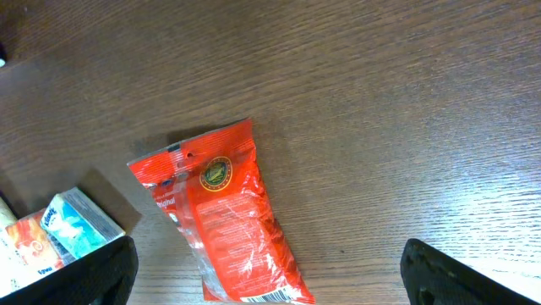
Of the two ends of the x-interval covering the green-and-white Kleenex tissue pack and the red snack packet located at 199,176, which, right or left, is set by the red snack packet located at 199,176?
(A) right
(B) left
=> A
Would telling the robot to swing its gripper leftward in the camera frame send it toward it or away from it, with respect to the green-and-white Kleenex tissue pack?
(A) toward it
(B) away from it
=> A
